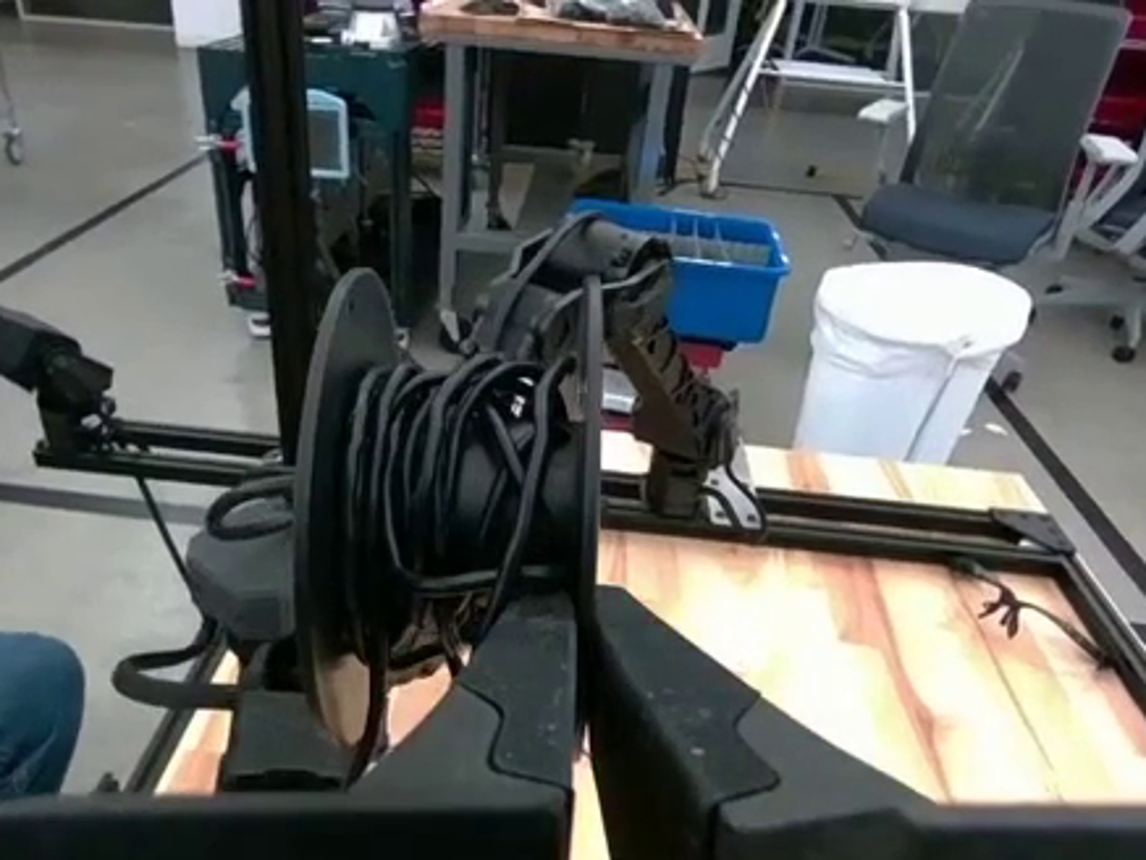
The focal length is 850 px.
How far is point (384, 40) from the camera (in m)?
2.295
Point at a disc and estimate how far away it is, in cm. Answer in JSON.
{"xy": [352, 339], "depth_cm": 13.1}
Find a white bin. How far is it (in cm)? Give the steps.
Pixel: (919, 321)
Edges: (814, 346), (990, 373)
Size in the image = √((990 − 814)² + (373 − 346)²) = 178 px
True size ≈ 38.5 cm
Distance from the camera = focal length × true size ÷ size in the image = 850 × 38.5 ÷ 178 = 183.8 cm
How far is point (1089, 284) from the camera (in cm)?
327.1
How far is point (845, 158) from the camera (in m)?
4.976
